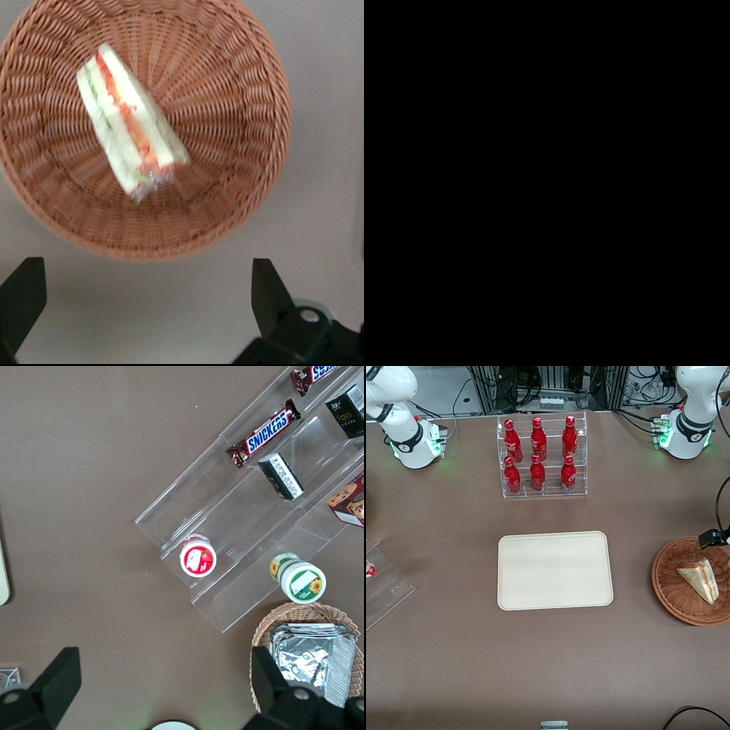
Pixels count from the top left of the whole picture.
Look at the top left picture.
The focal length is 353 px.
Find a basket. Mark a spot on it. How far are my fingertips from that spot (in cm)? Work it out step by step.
Where the fingertips would meet: pixel (151, 264), depth ≈ 16.3 cm
Basket: pixel (249, 64), depth ≈ 34.5 cm
Forward = object depth − fingertip depth = 34.5 − 16.3 = 18.2 cm
Right of the fingertips ≈ 8.2 cm
Down from the fingertips ≈ -13.7 cm
Straight-line distance = √(forward² + right² + down²) = √(18.2² + 8.2² + (-13.7)²) = 24.2 cm
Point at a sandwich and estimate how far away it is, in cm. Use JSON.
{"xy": [128, 130], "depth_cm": 29.0}
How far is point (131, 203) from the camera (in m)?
0.41
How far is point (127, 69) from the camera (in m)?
0.33
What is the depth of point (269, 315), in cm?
11.9
